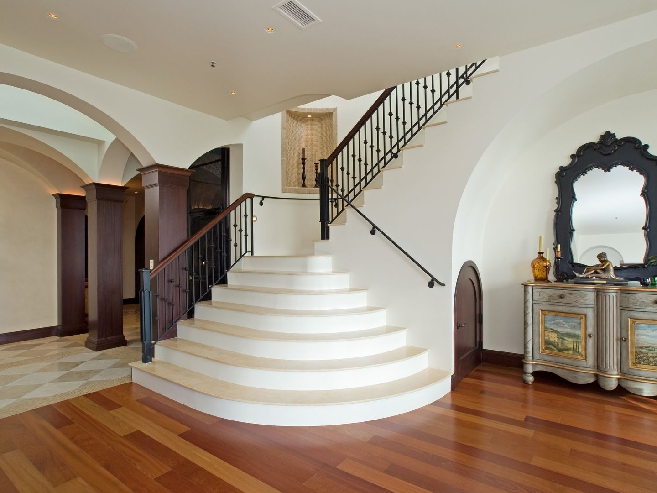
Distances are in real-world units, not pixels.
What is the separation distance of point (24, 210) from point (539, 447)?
7689mm

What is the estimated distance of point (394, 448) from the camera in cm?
242

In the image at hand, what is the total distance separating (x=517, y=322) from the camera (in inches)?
159

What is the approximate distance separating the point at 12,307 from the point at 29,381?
112 inches

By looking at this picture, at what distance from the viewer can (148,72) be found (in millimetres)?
3636

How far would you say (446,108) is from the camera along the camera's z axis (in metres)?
3.63

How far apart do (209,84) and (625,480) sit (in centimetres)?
463

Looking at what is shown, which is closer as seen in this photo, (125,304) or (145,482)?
(145,482)

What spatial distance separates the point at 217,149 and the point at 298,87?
2.18 metres

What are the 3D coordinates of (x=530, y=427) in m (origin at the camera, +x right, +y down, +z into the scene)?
(1.49, 1.33, 2.67)

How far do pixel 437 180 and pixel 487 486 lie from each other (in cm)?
256

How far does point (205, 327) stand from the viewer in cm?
388

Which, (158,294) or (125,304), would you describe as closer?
(158,294)

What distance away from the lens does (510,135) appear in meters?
3.44

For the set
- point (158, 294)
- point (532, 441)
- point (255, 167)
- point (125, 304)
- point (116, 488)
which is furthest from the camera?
point (125, 304)

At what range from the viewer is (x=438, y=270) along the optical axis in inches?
140

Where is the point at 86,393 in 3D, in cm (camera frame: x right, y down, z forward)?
(-230, 140, 352)

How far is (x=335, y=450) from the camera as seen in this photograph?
2419 millimetres

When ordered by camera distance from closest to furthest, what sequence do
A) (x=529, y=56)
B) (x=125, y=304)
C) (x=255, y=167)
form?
1. (x=529, y=56)
2. (x=255, y=167)
3. (x=125, y=304)

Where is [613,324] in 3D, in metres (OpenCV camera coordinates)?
(2.49, 0.68, 3.15)

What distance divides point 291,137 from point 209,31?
323 centimetres

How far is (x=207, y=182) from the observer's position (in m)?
5.70

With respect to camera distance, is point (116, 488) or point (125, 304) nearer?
point (116, 488)
